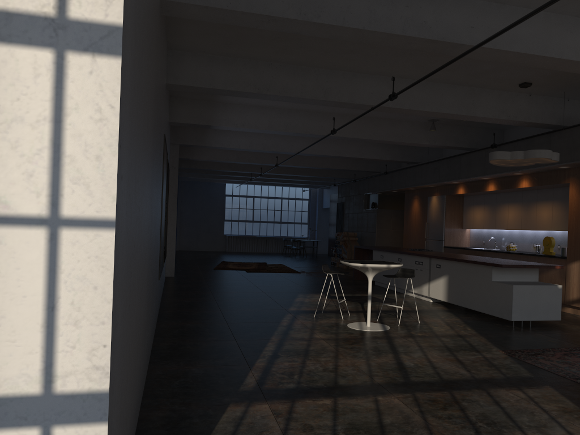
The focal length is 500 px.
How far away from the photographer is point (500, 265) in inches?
305

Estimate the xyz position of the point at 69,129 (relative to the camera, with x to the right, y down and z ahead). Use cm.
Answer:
(-86, -35, 178)

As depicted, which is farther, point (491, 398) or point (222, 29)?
point (222, 29)

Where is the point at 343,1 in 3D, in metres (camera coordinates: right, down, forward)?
(0.32, -2.29, 5.07)

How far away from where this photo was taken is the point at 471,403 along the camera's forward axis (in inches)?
165

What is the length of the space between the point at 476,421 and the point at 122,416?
264 centimetres

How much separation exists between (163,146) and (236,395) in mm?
4266

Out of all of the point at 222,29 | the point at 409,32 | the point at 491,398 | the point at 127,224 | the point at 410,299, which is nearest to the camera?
the point at 127,224

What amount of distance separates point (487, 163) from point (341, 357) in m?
7.19

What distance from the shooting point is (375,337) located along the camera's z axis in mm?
6604

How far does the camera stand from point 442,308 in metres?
9.31

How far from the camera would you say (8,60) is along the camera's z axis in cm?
173

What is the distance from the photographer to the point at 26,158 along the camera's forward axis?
174 centimetres

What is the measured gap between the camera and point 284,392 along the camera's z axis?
14.1 feet

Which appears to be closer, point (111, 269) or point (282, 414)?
point (111, 269)

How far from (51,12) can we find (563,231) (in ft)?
35.5

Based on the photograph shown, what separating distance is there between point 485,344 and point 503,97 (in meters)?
4.68

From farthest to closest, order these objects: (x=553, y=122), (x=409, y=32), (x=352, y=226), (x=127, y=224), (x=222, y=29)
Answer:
(x=352, y=226)
(x=553, y=122)
(x=222, y=29)
(x=409, y=32)
(x=127, y=224)

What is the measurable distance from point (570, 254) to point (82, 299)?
370 inches

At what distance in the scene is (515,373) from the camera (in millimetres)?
5150

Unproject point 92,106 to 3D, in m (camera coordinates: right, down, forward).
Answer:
(-0.79, -0.44, 1.80)

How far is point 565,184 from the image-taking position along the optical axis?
970 cm

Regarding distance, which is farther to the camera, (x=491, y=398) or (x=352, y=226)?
(x=352, y=226)
